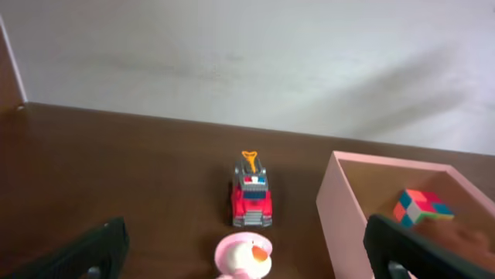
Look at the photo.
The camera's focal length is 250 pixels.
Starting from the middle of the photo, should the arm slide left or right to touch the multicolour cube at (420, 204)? right
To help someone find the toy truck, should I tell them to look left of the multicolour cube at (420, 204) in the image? yes
